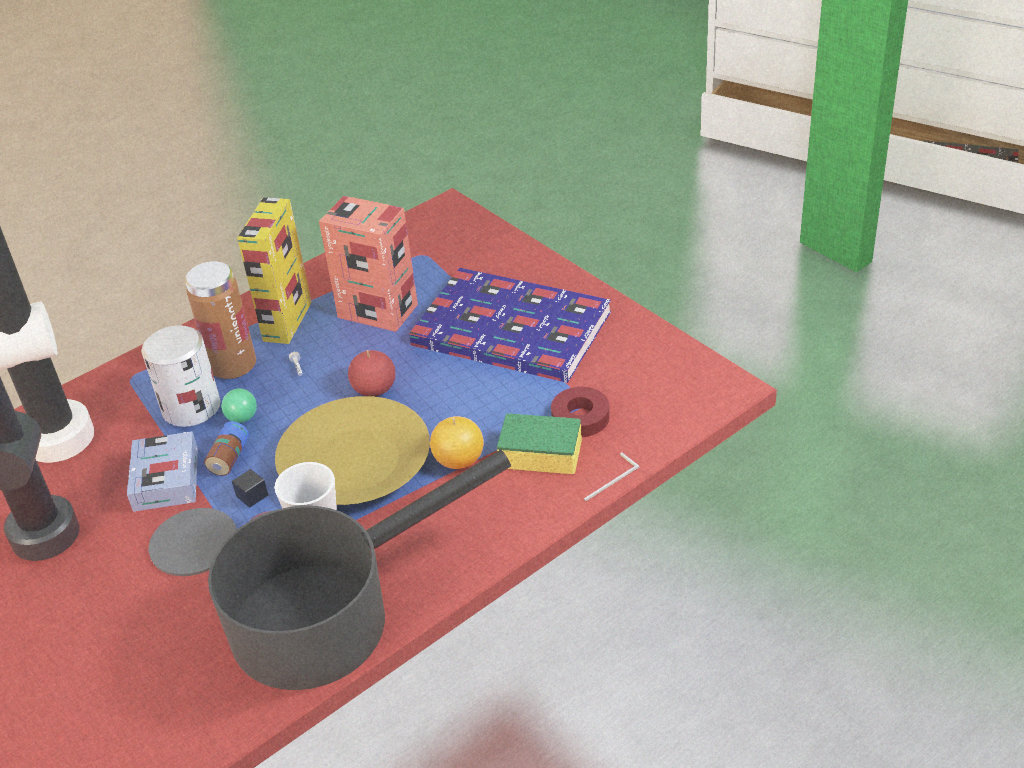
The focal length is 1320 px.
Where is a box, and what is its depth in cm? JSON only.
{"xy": [369, 262], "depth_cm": 170.4}
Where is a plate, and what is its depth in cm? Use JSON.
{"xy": [358, 445], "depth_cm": 160.1}
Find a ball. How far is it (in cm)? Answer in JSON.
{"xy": [239, 405], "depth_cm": 162.3}
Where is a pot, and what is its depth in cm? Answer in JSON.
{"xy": [314, 583], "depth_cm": 144.1}
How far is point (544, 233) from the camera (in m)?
3.08
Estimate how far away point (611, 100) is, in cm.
352.1
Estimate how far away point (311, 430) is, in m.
1.61
